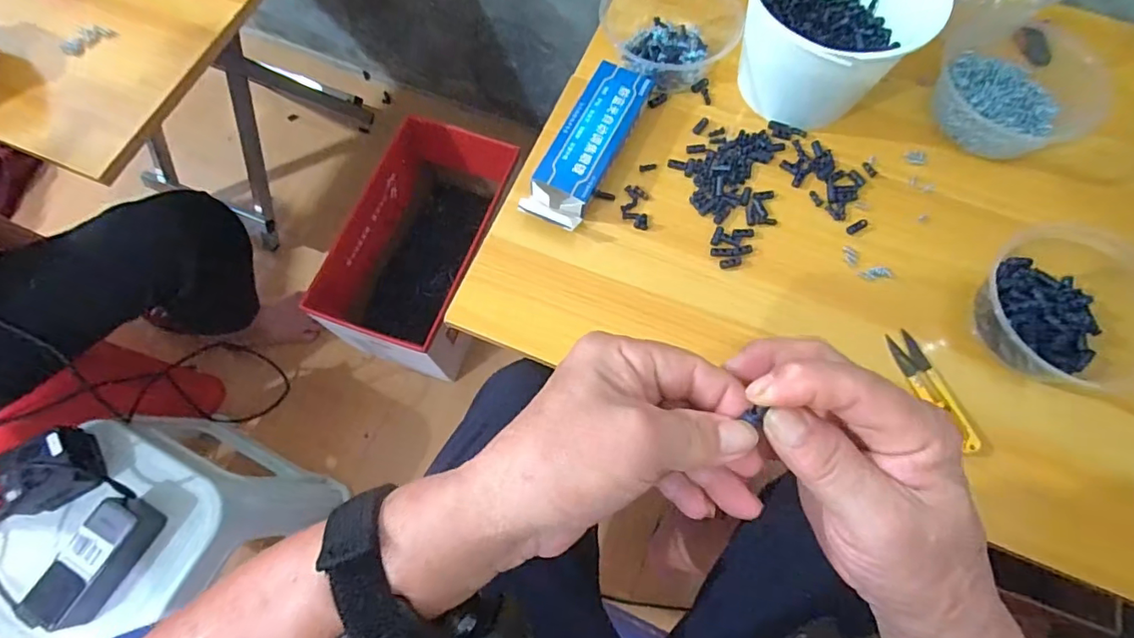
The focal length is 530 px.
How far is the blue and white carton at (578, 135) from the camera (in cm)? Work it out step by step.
Edges: (627, 68), (545, 219)
True size ≈ 16.4 cm
Size in the image = √((627 − 545)² + (219 − 68)²) = 172 px
Depth = focal length × true size / size in the image = 530 × 16.4 / 172 = 50.5 cm
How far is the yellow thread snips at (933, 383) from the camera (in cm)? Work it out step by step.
Edges: (887, 334), (971, 453)
True size ≈ 11.8 cm
Size in the image = √((971 − 887)² + (453 − 334)²) = 146 px
Depth = focal length × true size / size in the image = 530 × 11.8 / 146 = 42.8 cm
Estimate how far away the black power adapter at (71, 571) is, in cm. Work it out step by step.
Edges: (29, 627), (154, 507)
True size ≈ 19.7 cm
Size in the image = √((154 − 29)² + (627 − 507)²) = 173 px
Depth = focal length × true size / size in the image = 530 × 19.7 / 173 = 60.4 cm
